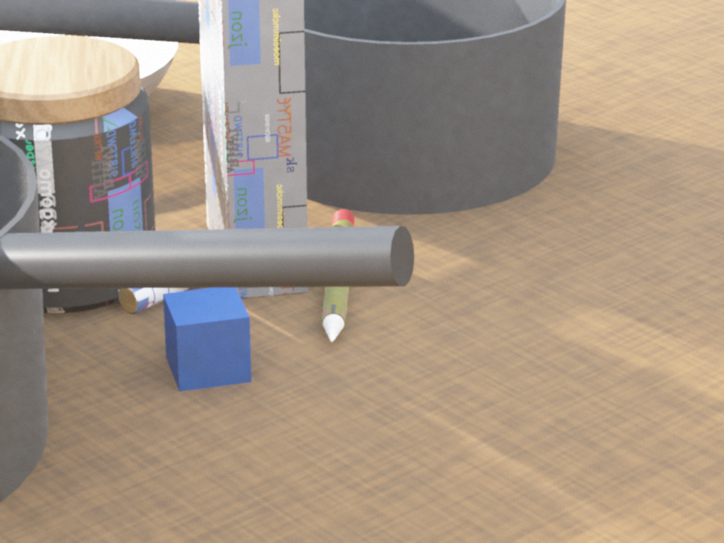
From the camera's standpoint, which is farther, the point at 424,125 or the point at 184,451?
the point at 424,125

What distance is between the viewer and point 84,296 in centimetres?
102.4

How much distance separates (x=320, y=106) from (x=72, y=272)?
1.060 ft

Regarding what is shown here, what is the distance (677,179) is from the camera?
117.1 cm

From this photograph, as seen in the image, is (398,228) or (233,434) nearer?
(398,228)

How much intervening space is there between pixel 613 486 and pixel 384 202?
0.285m

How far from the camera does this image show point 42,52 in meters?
1.032

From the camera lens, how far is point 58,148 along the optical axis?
38.92 inches

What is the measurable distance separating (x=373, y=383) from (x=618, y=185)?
0.255 m

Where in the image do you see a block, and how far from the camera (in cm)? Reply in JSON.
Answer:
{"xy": [207, 338], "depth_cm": 95.5}

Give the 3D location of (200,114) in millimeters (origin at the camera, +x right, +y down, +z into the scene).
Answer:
(-94, -91, 1259)

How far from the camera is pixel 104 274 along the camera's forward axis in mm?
815

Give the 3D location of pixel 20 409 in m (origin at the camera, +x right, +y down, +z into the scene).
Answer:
(-0.138, 0.056, 0.881)

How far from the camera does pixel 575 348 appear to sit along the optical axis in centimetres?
99.9

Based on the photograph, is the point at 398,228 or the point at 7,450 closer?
the point at 398,228

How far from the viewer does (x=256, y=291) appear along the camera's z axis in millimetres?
1044

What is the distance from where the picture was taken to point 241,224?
1027 millimetres

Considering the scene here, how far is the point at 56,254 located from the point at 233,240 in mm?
75
